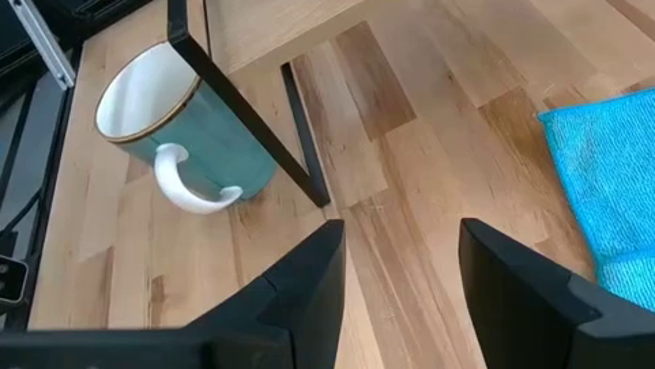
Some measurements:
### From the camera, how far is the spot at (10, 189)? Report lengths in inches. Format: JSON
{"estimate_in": 90.7}

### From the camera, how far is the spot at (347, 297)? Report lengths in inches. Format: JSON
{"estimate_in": 12.1}

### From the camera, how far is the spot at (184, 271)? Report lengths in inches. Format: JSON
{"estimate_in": 15.2}

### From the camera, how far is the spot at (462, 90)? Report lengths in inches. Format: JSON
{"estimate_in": 13.8}

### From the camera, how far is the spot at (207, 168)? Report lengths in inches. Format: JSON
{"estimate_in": 13.5}

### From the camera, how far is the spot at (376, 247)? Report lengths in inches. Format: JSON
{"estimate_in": 12.5}

